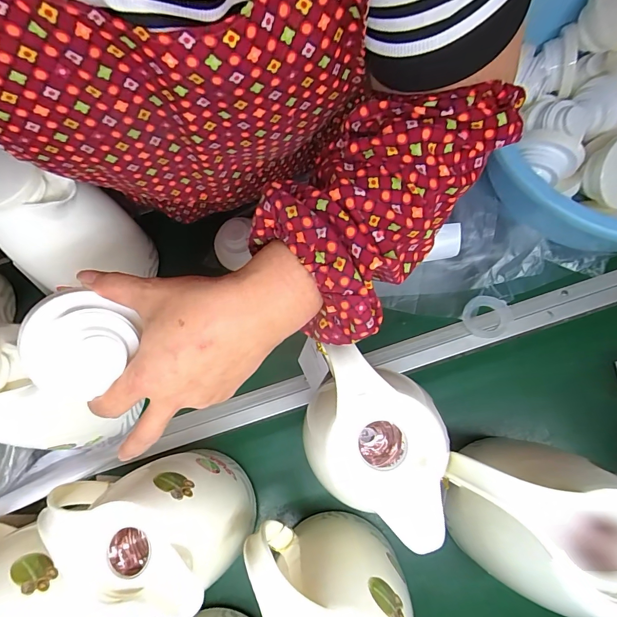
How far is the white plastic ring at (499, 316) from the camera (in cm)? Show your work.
Edges: (460, 317), (512, 318)
Physical size ≈ 6.7 cm
Size in pixels = √((512 − 460)² + (318 − 317)²) = 52 px
Focal length ≈ 370 px
Distance from the camera = focal length × physical size ÷ size in pixels = 370 × 6.7 ÷ 52 = 47.7 cm
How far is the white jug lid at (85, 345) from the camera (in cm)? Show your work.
Edges: (17, 344), (139, 344)
Physical size ≈ 8.3 cm
Size in pixels = 139 − 17 = 122 px
Distance from the camera = focal length × physical size ÷ size in pixels = 370 × 8.3 ÷ 122 = 25.2 cm
